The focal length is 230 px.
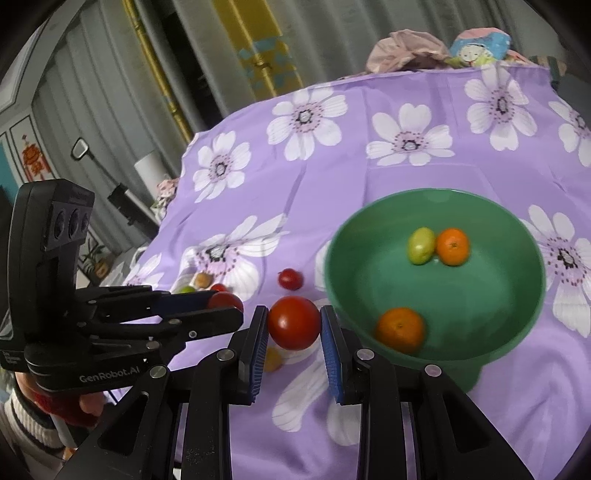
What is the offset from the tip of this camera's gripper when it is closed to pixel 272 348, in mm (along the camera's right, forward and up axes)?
(-24, 86, -60)

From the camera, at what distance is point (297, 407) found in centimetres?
16.6

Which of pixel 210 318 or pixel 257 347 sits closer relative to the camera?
pixel 257 347

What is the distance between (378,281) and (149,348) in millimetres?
231

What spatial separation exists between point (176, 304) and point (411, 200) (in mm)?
260

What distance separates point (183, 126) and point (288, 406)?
1.338 metres

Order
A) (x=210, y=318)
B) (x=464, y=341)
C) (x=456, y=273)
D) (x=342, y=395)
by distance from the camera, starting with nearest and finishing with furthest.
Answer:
(x=342, y=395) < (x=210, y=318) < (x=464, y=341) < (x=456, y=273)

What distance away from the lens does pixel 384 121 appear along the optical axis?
49.8 centimetres

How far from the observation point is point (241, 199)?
57.6 centimetres

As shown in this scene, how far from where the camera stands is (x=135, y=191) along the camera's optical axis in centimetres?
137.2

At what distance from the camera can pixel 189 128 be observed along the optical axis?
1.021m

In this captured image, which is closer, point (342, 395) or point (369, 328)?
point (342, 395)

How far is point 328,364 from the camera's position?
8.7cm

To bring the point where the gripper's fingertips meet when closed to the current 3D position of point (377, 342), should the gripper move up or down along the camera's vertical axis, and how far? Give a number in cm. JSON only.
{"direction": "down", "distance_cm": 1.8}

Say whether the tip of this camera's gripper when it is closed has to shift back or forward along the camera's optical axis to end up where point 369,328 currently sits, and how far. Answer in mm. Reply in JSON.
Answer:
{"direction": "forward", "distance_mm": 75}

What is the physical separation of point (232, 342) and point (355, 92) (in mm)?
657

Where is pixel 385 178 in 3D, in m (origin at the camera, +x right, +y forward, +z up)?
(0.178, 0.403, 0.146)

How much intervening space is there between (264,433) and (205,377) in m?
0.148

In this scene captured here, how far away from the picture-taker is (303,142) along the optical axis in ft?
1.917

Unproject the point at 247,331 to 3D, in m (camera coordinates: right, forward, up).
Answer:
(-0.021, 0.097, -0.035)

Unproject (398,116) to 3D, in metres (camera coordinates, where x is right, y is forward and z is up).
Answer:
(0.278, 0.486, 0.367)

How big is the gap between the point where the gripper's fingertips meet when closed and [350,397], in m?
0.068

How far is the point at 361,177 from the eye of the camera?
0.436 m

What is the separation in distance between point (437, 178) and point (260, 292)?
37.6 centimetres

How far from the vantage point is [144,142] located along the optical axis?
43.28 inches

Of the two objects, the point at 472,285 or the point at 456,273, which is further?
the point at 456,273

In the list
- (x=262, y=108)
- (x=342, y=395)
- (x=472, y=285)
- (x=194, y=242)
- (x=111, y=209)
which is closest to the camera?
(x=342, y=395)
